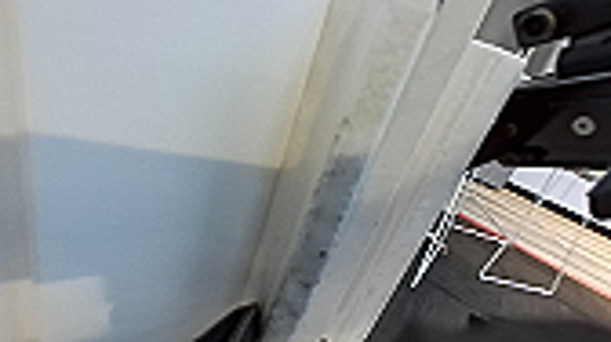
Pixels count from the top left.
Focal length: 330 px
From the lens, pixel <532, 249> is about 240 centimetres away.
